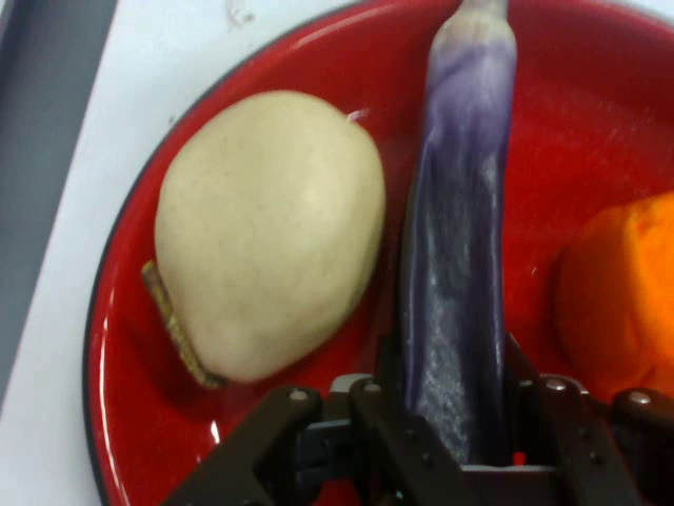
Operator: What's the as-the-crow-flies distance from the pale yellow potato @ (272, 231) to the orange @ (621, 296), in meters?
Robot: 0.099
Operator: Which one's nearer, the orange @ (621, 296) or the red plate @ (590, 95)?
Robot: orange
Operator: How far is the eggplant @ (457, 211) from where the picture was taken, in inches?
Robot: 6.6
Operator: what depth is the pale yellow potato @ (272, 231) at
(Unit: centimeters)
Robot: 18.3
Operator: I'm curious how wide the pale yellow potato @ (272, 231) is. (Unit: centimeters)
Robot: 8.2
